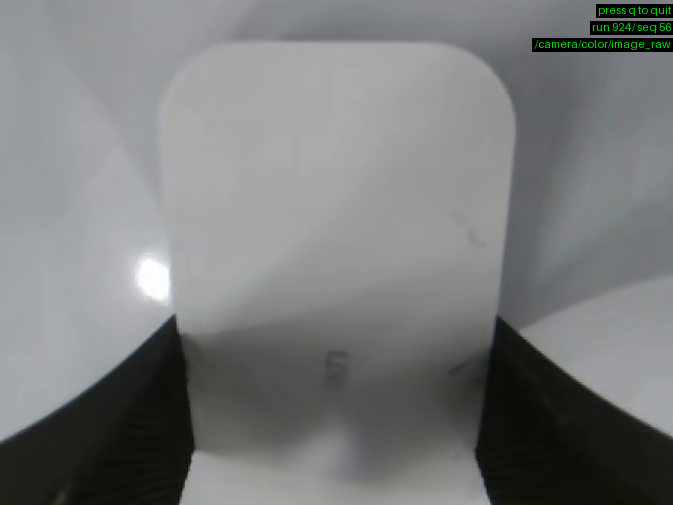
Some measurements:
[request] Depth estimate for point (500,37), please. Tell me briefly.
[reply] Point (500,37) appears at a camera distance of 0.109 metres.
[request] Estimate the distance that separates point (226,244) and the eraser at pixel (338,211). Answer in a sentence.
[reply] As the crow flies, point (226,244) to the eraser at pixel (338,211) is 0.021 metres.
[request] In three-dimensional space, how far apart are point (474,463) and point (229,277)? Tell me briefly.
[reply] Point (474,463) and point (229,277) are 0.063 metres apart.
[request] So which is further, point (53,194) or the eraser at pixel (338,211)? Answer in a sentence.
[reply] In this photo, of point (53,194) and the eraser at pixel (338,211), the more distant one is point (53,194).
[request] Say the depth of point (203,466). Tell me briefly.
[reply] Along the camera's viewing axis, point (203,466) is 0.108 metres out.
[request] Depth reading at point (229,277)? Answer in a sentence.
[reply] Seen from the camera, point (229,277) lies at a depth of 0.096 metres.
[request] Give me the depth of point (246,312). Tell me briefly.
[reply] Point (246,312) lies at roughly 0.097 metres from the camera.
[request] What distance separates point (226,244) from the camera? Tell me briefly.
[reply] Point (226,244) sits 0.094 metres from the camera.
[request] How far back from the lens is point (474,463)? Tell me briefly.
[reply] Point (474,463) lies at roughly 0.106 metres from the camera.
